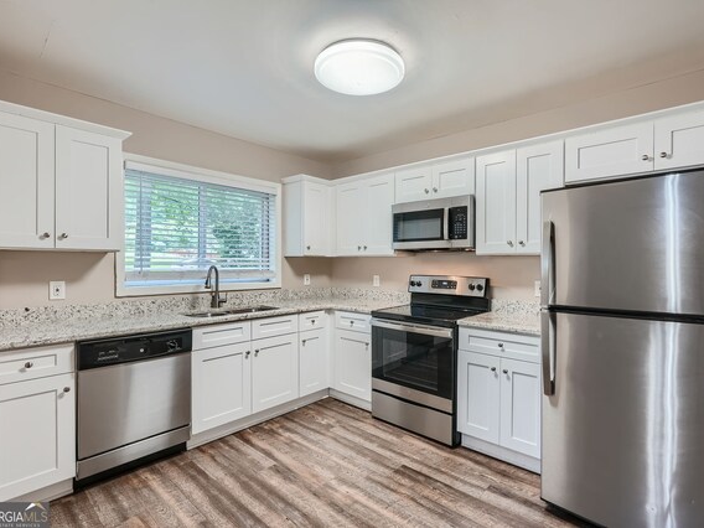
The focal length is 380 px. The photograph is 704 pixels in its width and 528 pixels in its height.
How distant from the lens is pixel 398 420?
299 cm

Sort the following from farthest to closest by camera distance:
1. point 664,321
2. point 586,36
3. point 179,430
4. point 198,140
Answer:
1. point 198,140
2. point 179,430
3. point 586,36
4. point 664,321

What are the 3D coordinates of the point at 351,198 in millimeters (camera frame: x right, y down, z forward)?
(1, -667, 3852)

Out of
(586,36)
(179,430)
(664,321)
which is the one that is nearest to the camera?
(664,321)

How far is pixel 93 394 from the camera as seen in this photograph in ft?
7.28

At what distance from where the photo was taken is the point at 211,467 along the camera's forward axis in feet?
8.10

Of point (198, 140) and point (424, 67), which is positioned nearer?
point (424, 67)

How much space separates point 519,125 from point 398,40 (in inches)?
60.0

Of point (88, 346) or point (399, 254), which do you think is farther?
point (399, 254)

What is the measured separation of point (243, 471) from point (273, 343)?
99cm

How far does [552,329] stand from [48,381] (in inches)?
105

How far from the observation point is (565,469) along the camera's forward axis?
1.89 m

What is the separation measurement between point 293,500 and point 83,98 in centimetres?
297

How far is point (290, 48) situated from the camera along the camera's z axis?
6.74 feet

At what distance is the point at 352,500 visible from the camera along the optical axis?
6.89ft

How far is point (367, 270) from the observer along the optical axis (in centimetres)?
413

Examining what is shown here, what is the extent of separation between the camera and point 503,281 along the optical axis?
302 cm

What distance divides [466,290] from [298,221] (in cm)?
180

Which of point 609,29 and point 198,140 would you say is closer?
point 609,29

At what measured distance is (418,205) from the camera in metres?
3.20

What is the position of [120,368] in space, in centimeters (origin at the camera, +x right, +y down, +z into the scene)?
(-138, 63, 231)

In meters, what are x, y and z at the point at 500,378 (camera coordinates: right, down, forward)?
(0.98, 0.76, 2.43)

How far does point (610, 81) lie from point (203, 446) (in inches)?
147
